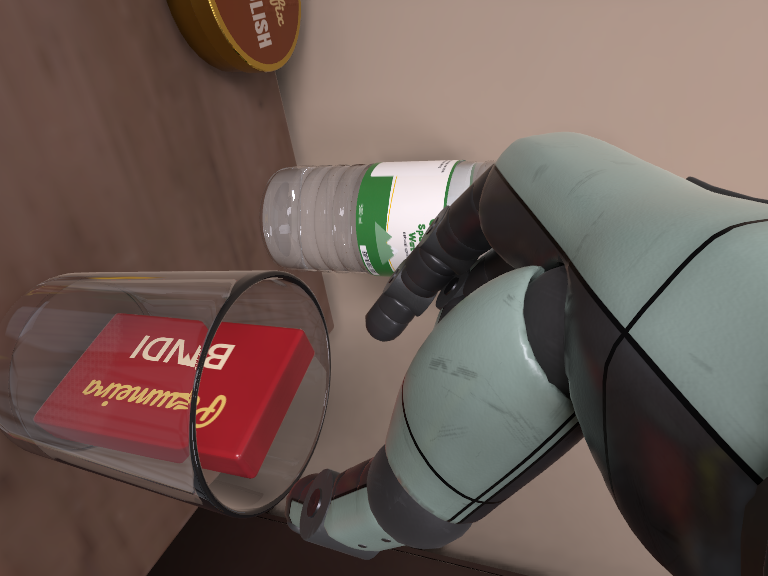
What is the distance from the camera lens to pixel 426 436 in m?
0.099

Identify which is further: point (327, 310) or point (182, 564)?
point (182, 564)

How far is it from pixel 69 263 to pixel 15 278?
0.073 feet

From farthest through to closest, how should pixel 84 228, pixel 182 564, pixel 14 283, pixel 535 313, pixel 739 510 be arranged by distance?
pixel 182 564
pixel 84 228
pixel 14 283
pixel 535 313
pixel 739 510

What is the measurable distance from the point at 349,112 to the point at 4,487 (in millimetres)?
255

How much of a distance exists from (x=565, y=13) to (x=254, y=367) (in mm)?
227

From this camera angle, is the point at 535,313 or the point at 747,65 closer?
the point at 535,313

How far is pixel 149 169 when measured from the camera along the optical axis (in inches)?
10.25

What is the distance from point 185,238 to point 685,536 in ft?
0.854

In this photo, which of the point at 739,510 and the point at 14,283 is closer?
the point at 739,510

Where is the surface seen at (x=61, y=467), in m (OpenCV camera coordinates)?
(-0.124, 0.069, 0.228)

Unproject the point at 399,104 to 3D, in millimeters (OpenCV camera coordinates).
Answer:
(9, -106, 341)

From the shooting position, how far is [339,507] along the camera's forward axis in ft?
0.419

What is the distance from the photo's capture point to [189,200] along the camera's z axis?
285 millimetres

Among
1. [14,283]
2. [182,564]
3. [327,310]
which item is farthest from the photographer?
[182,564]

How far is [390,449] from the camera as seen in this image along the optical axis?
0.109 meters

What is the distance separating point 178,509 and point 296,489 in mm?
162

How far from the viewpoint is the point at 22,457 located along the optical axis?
0.212 metres

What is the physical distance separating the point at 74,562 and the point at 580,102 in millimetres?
312

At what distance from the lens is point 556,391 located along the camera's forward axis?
0.087 meters

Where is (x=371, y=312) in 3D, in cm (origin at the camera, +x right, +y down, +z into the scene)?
(-0.4, 0.8, 20.2)

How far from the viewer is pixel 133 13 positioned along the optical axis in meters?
0.248

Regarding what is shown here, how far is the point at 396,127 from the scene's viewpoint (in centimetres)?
34.9
